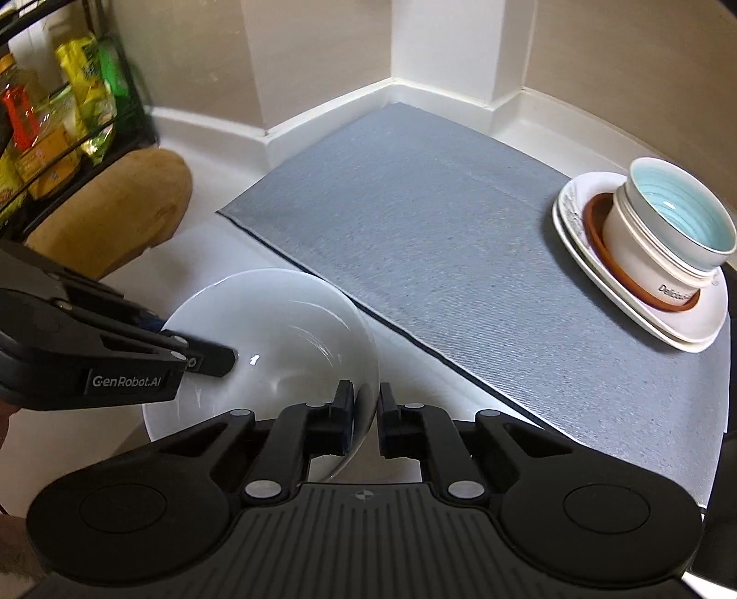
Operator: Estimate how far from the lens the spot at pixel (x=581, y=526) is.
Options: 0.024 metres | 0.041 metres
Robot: 0.041 metres
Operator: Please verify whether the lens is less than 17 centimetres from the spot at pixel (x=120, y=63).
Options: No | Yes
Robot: No
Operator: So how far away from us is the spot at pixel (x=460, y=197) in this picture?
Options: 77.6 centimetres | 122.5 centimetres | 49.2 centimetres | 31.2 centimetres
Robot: 31.2 centimetres
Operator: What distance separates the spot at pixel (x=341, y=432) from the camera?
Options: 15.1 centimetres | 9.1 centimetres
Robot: 9.1 centimetres
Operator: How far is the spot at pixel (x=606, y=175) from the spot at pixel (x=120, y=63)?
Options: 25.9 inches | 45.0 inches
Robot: 25.9 inches
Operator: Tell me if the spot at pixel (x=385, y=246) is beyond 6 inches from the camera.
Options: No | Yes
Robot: Yes
